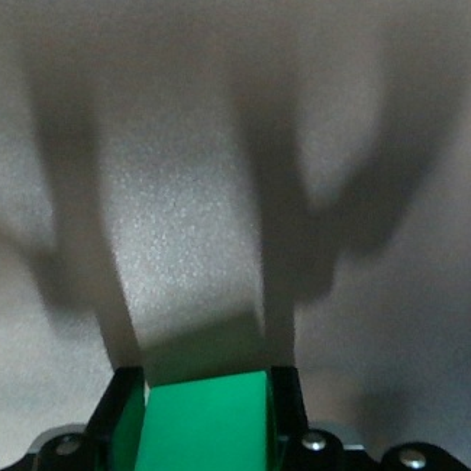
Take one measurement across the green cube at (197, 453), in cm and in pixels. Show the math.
Real span ≈ 3.2 cm
Edge pixels: (138, 453), (267, 453)
Apparent span = 267 - 138 = 129 px
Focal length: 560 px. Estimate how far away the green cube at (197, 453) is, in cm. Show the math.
Distance from the camera = focal length * real span / apparent span = 560 * 3.2 / 129 = 13.9 cm
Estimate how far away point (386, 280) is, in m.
0.16
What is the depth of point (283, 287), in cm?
15.2
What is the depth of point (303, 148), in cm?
13.0
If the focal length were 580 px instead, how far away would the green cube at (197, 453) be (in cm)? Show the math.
Distance from the camera = focal length * real span / apparent span = 580 * 3.2 / 129 = 14.4 cm
